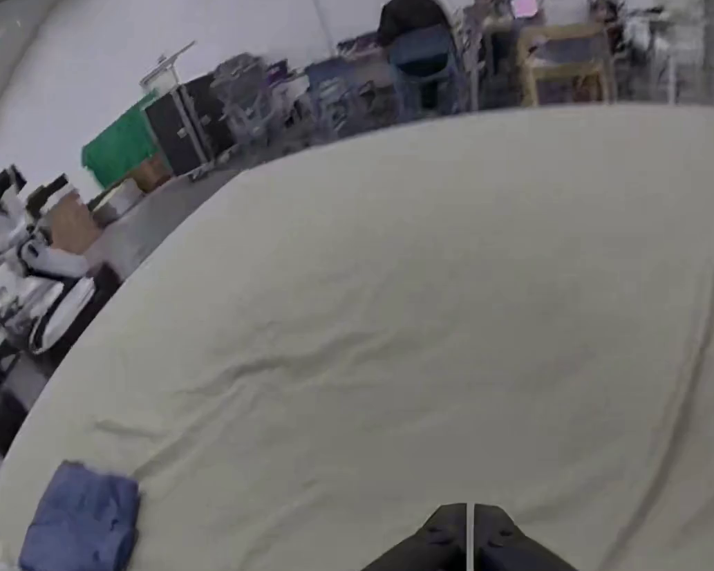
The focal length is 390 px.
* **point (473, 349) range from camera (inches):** 15.5
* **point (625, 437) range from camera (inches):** 9.8
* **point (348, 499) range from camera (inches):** 12.3
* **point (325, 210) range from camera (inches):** 34.2
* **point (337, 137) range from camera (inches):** 156.8
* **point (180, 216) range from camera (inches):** 155.4
